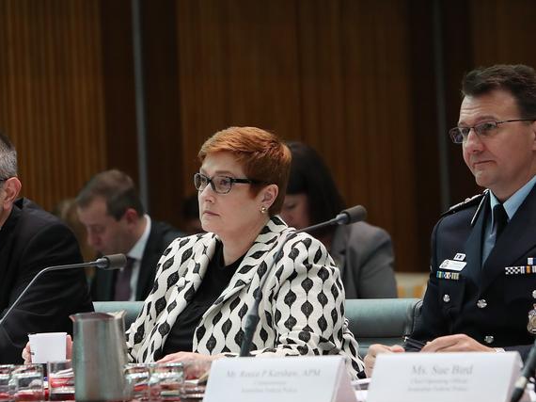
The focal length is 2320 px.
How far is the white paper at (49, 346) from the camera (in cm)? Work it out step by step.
Edge pixels: (27, 343), (66, 343)
Physical size ≈ 10.5 cm
Apparent size = 66 − 27 = 39 px
Depth = focal length × physical size / apparent size = 2320 × 10.5 / 39 = 624.6 cm
